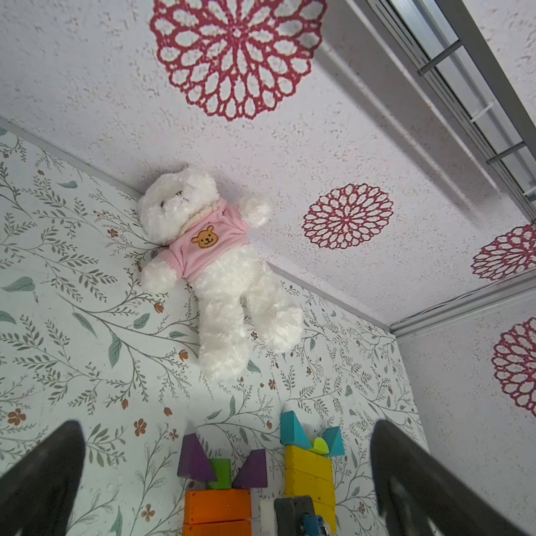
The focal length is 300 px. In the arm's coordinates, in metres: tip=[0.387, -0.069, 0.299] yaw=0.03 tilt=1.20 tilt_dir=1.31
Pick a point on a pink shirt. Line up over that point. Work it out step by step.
Pink shirt: at (218, 233)
Spot straight below the gripper: (53, 479)
Error right in the image ≈ 0.116 m
Error up in the image ≈ 0.285 m
Image right, in the arm's axes = (cos(yaw), sin(yaw)) = (cos(0.03), sin(0.03)) = (1.000, 0.030)
Image up, in the arm's axes = (-sin(yaw), cos(yaw)) = (-0.030, 1.000)
Move = error right * image right + error up * image up = 0.116 * (1.000, 0.030) + 0.285 * (-0.030, 1.000) = (0.107, 0.288) m
Goal = tip + move = (0.387, -0.069) + (0.107, 0.288) = (0.494, 0.219) m
Length of the move = sqrt(0.107^2 + 0.288^2) = 0.307 m
Already lined up (within 0.02 m)? 0.307 >= 0.02, so no
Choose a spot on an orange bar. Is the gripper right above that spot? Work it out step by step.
Orange bar: at (209, 505)
Spot straight below the gripper: (53, 479)
Error right in the image ≈ 0.168 m
Error up in the image ≈ -0.020 m
Image right, in the arm's axes = (cos(yaw), sin(yaw)) = (cos(0.03), sin(0.03)) = (1.000, 0.030)
Image up, in the arm's axes = (-sin(yaw), cos(yaw)) = (-0.030, 1.000)
Move = error right * image right + error up * image up = 0.168 * (1.000, 0.030) + (-0.020) * (-0.030, 1.000) = (0.169, -0.015) m
Goal = tip + move = (0.387, -0.069) + (0.169, -0.015) = (0.556, -0.084) m
Length of the move = sqrt(0.169^2 + (-0.015)^2) = 0.170 m
Lined up (within 0.02 m)? 0.170 >= 0.02, so no
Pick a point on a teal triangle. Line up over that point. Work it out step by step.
Teal triangle: at (292, 436)
Spot straight below the gripper: (53, 479)
Error right in the image ≈ 0.305 m
Error up in the image ≈ 0.056 m
Image right, in the arm's axes = (cos(yaw), sin(yaw)) = (cos(0.03), sin(0.03)) = (1.000, 0.030)
Image up, in the arm's axes = (-sin(yaw), cos(yaw)) = (-0.030, 1.000)
Move = error right * image right + error up * image up = 0.305 * (1.000, 0.030) + 0.056 * (-0.030, 1.000) = (0.303, 0.065) m
Goal = tip + move = (0.387, -0.069) + (0.303, 0.065) = (0.690, -0.004) m
Length of the move = sqrt(0.303^2 + 0.065^2) = 0.310 m
Already lined up (within 0.02 m)? 0.310 >= 0.02, so no
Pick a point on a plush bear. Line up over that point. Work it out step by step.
Plush bear: at (188, 218)
Spot straight below the gripper: (53, 479)
Error right in the image ≈ 0.071 m
Error up in the image ≈ 0.299 m
Image right, in the arm's axes = (cos(yaw), sin(yaw)) = (cos(0.03), sin(0.03)) = (1.000, 0.030)
Image up, in the arm's axes = (-sin(yaw), cos(yaw)) = (-0.030, 1.000)
Move = error right * image right + error up * image up = 0.071 * (1.000, 0.030) + 0.299 * (-0.030, 1.000) = (0.062, 0.301) m
Goal = tip + move = (0.387, -0.069) + (0.062, 0.301) = (0.449, 0.232) m
Length of the move = sqrt(0.062^2 + 0.301^2) = 0.307 m
Already lined up (within 0.02 m)? 0.307 >= 0.02, so no
